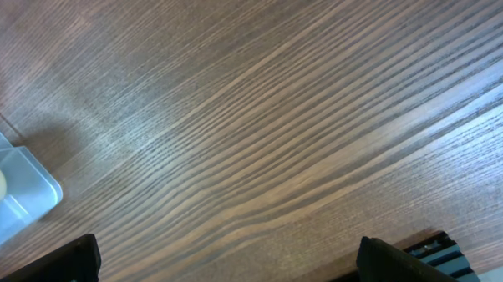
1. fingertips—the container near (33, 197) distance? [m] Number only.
0.319
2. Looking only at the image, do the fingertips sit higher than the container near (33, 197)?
no
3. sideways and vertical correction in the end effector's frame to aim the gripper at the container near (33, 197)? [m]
0.236 left, 0.108 down
